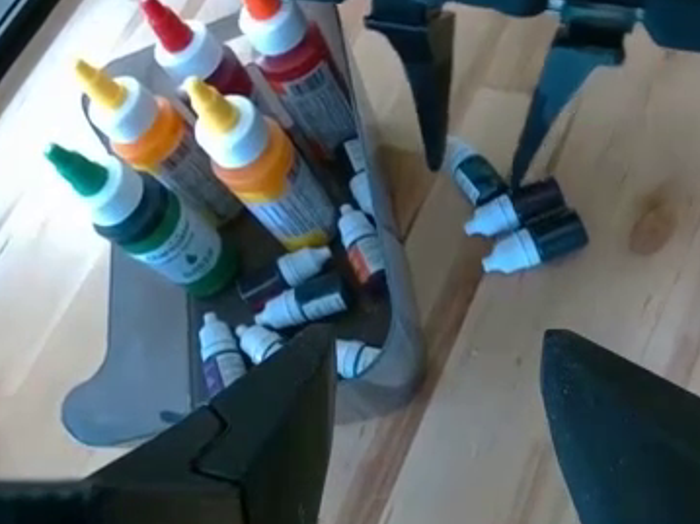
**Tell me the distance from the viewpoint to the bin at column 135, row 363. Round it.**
That's 34 centimeters.

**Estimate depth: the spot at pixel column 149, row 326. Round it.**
I'd say 35 centimeters.

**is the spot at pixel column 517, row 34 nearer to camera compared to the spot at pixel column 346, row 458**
no

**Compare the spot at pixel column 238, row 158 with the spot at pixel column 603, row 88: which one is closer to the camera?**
It's the spot at pixel column 238, row 158.

